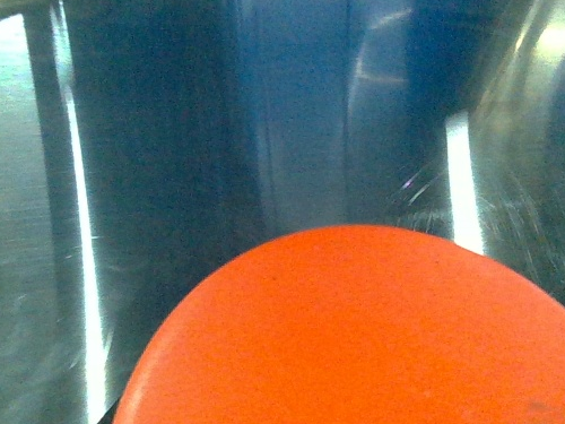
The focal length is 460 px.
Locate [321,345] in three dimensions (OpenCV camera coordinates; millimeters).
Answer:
(5, 18, 62)

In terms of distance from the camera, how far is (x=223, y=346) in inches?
2.46

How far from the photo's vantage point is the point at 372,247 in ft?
0.23

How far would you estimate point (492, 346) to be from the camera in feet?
0.20

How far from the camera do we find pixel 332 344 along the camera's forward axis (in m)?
0.06

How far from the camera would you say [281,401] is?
0.06 meters

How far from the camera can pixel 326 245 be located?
0.07 meters

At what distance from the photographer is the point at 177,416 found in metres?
0.06

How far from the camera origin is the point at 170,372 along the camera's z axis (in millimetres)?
61

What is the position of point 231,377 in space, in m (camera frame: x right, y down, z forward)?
(-0.007, 0.022, 0.060)

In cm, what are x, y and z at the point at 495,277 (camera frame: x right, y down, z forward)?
(3.1, 1.0, 6.7)

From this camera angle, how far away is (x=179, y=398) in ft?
0.19
